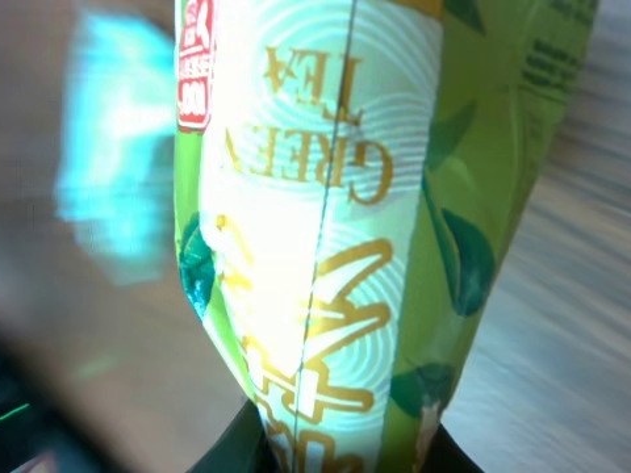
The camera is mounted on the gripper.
**i need the depth for the surface at (471, 224)
Answer in a sentence.**
The z-distance from the camera to the surface at (471, 224) is 61 mm.

**How much farther than the surface at (333, 421) is the surface at (617, 87) from the camera? Answer in a sentence.**
Along the optical axis, the surface at (617, 87) is offset behind the surface at (333, 421) by 63 mm.

**I want to know how far the surface at (333, 421) is from the surface at (538, 205). Answer in a sentence.**
The surface at (538, 205) lies at a distance from the surface at (333, 421) of about 119 mm.

**From the viewpoint of this shot, is the surface at (538, 205) under 70 mm away?**
no

**How far is the surface at (88, 337) away from the surface at (76, 321)? Answer in a sentence.**
The actual distance between the surface at (88, 337) and the surface at (76, 321) is close to 16 mm.

**Which sits further from the lens, the surface at (76, 321) or the surface at (508, 302)? Answer in a sentence.**
Comparing the surface at (508, 302) with the surface at (76, 321), the object at greater depth is the surface at (76, 321).

**How long would a straight line from the surface at (508, 302) to the surface at (471, 224) be? Answer in a sentence.**
The surface at (508, 302) and the surface at (471, 224) sit about 114 mm from each other.

